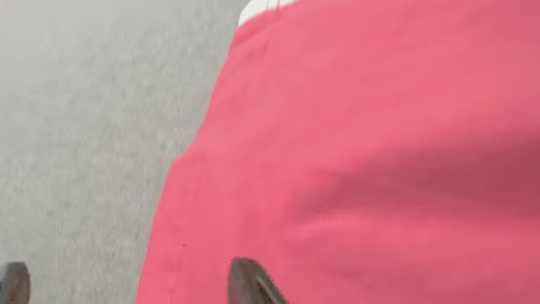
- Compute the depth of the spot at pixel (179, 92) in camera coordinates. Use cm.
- It's about 23.5 cm away.
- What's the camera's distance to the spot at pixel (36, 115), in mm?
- About 266 mm from the camera.
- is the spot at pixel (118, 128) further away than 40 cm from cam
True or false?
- False
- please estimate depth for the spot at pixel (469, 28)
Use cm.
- Maybe 13.5 cm.
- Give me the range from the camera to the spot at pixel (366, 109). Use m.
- It's roughly 0.124 m from the lens.
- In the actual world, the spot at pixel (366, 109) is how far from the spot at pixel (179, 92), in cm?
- Just about 12.7 cm.
